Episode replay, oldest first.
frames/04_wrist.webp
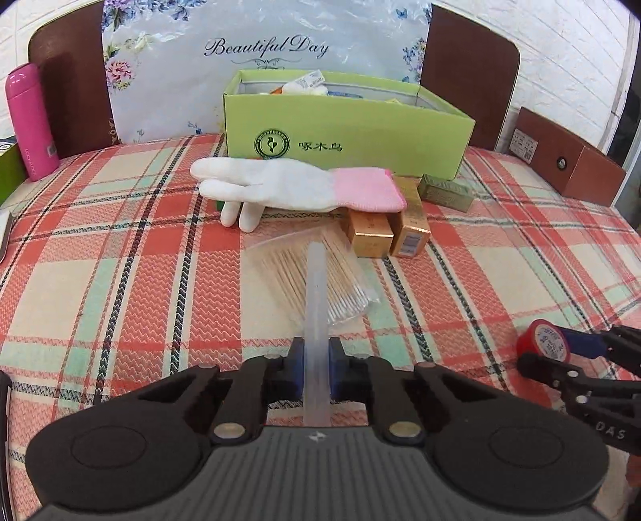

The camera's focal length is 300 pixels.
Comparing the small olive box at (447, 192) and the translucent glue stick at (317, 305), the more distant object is the small olive box.
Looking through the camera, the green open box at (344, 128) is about 28.0 cm away.
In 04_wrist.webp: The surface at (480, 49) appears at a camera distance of 34.5 cm.
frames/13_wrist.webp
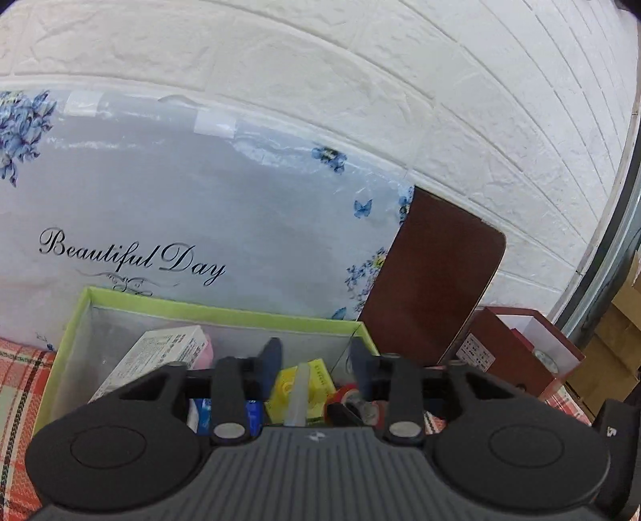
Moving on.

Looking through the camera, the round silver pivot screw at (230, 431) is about 5.9 cm away.
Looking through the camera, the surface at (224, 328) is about 26.6 cm away.
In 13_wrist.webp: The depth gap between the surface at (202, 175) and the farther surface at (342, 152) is 4.4 cm.
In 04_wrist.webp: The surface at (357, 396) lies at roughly 9.7 cm from the camera.
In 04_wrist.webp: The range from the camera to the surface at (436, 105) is 34.9 cm.
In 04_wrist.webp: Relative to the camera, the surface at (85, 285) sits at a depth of 18.2 cm.
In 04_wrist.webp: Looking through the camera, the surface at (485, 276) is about 23.5 cm away.
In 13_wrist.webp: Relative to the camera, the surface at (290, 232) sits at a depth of 24.7 cm.
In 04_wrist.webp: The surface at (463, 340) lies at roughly 18.6 cm from the camera.
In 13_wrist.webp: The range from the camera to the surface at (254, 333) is 27.8 cm.
